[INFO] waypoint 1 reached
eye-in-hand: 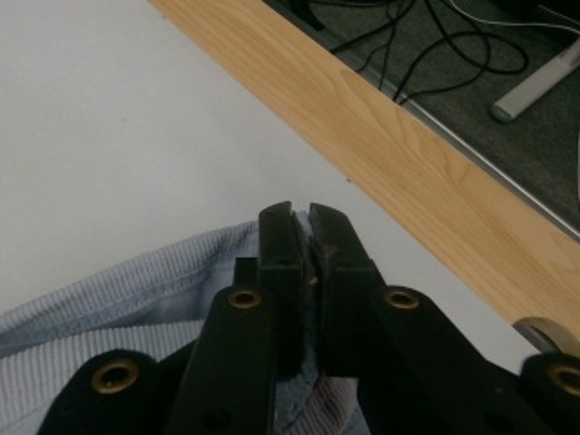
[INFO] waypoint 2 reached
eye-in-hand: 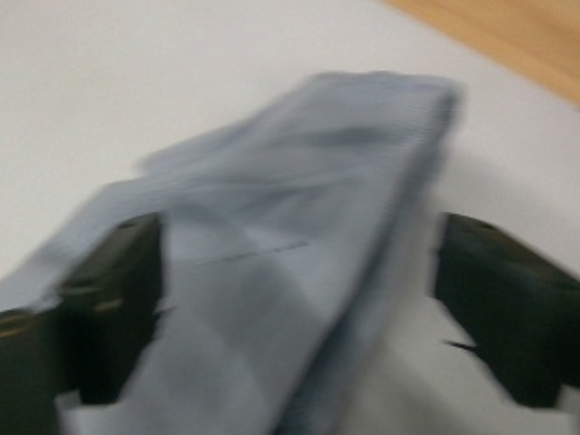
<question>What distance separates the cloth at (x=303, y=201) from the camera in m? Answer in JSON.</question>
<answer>{"value_m": 0.166}</answer>
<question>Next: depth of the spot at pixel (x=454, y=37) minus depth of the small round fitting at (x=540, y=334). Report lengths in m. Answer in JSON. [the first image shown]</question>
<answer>{"value_m": 1.071}</answer>
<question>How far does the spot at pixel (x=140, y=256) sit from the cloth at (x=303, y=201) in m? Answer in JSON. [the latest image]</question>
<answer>{"value_m": 0.097}</answer>
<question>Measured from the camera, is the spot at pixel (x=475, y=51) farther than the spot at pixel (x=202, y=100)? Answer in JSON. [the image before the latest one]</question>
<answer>{"value": true}</answer>
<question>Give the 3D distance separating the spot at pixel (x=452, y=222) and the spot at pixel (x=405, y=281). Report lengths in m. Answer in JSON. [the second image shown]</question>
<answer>{"value_m": 0.064}</answer>
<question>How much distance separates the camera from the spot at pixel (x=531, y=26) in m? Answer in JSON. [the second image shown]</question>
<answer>{"value_m": 0.238}</answer>
